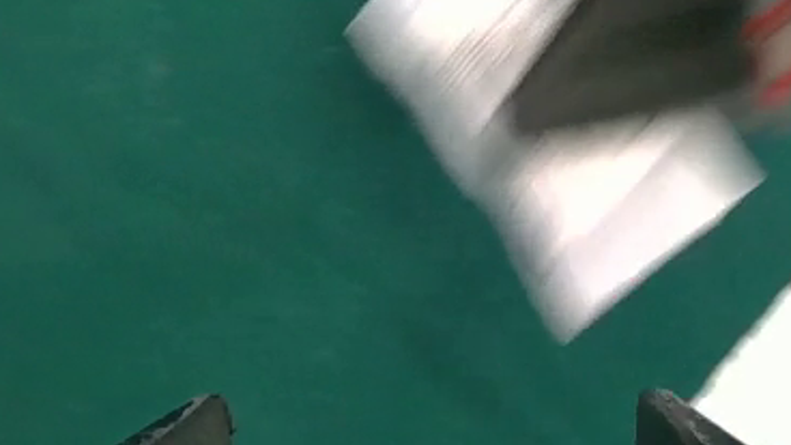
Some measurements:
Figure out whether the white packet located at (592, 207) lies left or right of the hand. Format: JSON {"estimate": "right"}
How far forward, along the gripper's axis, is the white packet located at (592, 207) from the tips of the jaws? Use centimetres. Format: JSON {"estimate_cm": 8.6}
